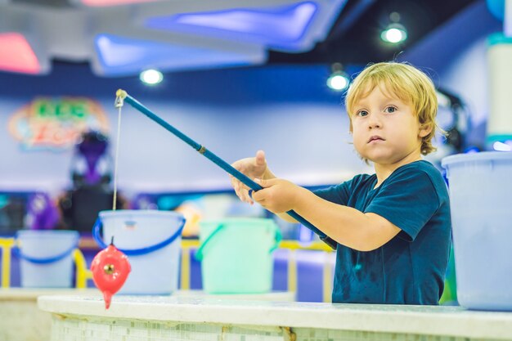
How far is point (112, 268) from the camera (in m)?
1.133
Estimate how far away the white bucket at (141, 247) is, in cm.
215.4
